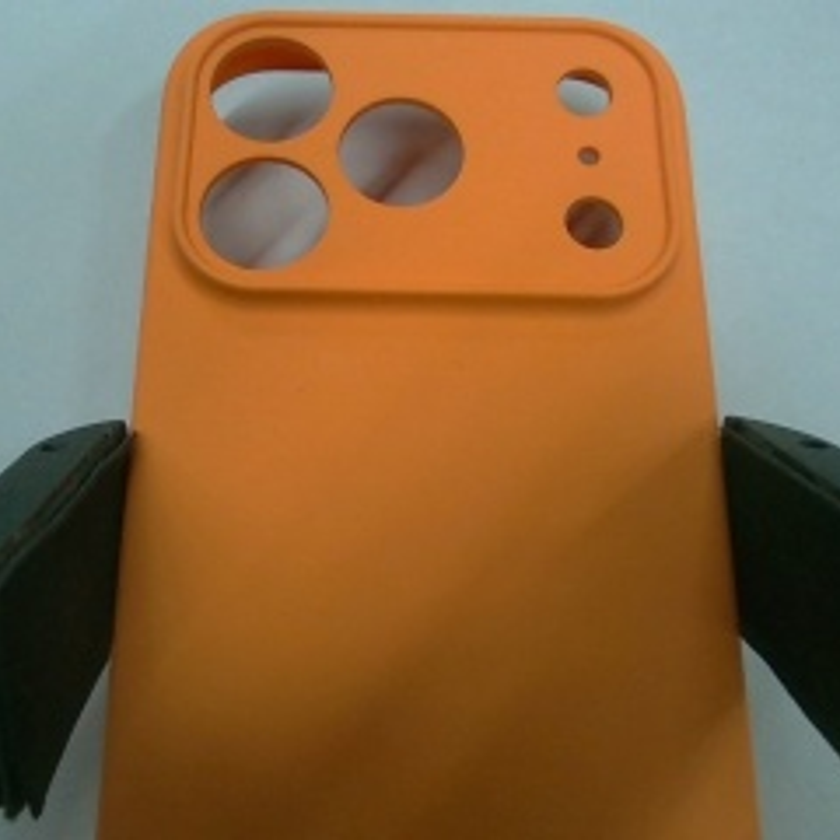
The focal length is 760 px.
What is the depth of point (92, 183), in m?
0.119
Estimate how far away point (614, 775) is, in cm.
7.7
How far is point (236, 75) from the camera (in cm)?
10.2
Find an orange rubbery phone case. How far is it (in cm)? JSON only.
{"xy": [428, 656], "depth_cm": 7.9}
